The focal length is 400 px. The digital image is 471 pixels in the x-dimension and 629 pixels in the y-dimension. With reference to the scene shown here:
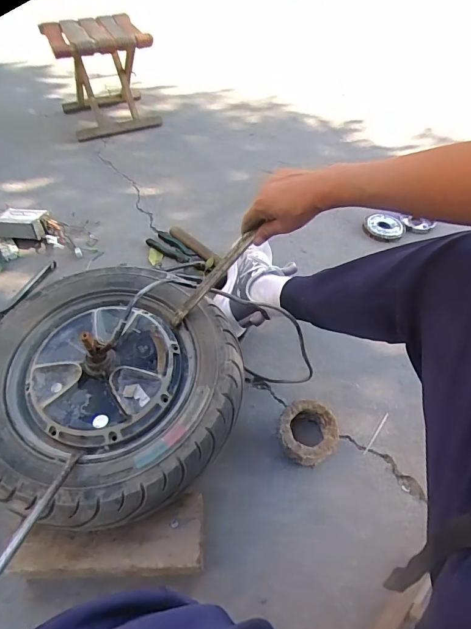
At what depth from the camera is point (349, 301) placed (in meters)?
0.580

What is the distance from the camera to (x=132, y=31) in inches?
43.93

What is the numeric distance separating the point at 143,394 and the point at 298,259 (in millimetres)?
579

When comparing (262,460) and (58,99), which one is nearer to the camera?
(262,460)

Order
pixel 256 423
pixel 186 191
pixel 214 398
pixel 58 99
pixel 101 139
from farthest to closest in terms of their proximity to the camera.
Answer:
pixel 58 99 > pixel 101 139 > pixel 186 191 > pixel 256 423 > pixel 214 398

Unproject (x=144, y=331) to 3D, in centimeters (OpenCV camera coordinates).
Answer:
(-13.7, 2.5, 59.5)

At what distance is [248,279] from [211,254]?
0.189 m

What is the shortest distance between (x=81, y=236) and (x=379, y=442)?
80.4 cm

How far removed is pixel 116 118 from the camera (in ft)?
4.280

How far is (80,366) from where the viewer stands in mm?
555

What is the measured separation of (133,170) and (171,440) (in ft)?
2.944

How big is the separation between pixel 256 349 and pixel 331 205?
0.386 meters

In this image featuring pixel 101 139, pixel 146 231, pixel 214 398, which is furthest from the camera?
pixel 101 139

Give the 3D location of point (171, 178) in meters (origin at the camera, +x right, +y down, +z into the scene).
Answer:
(-0.185, -0.396, 1.148)

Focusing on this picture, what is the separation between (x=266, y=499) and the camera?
0.633 m

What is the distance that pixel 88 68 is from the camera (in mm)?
1481

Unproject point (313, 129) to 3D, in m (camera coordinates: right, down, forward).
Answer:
(0.267, -0.637, 1.367)

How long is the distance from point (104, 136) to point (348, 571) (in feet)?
4.188

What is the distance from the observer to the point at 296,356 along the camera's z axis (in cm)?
78.9

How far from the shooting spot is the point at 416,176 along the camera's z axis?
1.353 feet

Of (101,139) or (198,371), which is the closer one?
(198,371)

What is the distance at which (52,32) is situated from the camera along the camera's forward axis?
1.076 meters

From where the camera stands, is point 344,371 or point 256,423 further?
point 344,371
